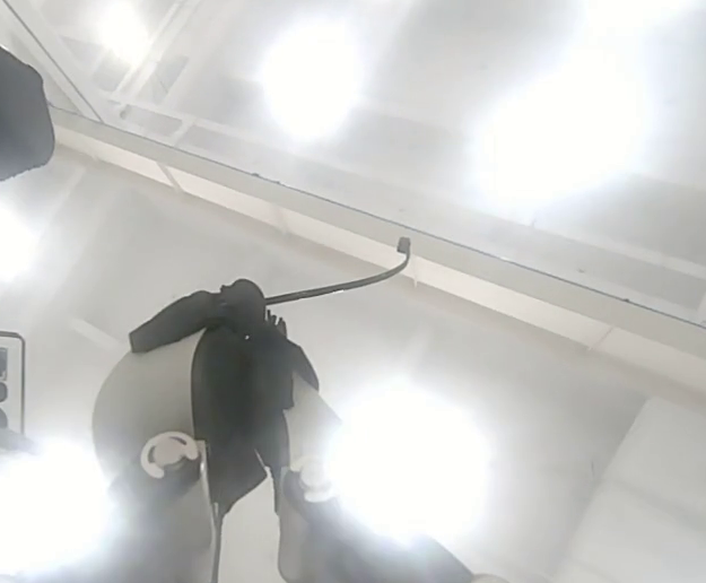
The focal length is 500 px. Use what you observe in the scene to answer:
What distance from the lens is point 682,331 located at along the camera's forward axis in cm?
205.2

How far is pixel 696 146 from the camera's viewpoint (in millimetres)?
3085

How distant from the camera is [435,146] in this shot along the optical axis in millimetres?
3395

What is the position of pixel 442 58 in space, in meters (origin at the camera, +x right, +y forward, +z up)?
(0.516, 3.728, 1.499)

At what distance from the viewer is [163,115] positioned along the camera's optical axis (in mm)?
3331

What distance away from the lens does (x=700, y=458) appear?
7.559 ft

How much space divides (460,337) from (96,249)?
2755mm

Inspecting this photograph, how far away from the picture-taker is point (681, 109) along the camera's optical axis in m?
3.170

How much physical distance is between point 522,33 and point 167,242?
105.70 inches

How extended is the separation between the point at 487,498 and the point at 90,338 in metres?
2.896

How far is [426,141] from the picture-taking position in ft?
11.247

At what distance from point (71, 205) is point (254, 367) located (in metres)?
4.326

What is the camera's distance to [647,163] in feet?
10.178

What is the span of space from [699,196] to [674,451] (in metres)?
1.327

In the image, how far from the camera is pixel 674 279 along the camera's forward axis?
8.608 ft

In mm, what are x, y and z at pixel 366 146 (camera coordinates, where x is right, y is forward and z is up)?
(32, 3419, 892)

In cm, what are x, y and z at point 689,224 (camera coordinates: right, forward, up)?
(157.8, 291.0, 28.7)
